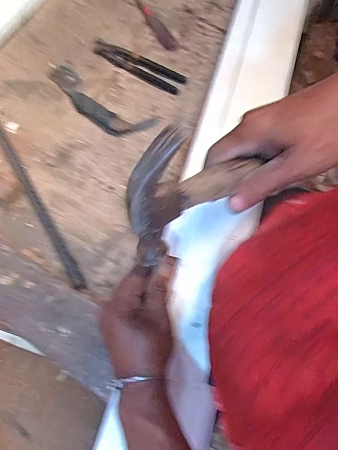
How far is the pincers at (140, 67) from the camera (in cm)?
72.3
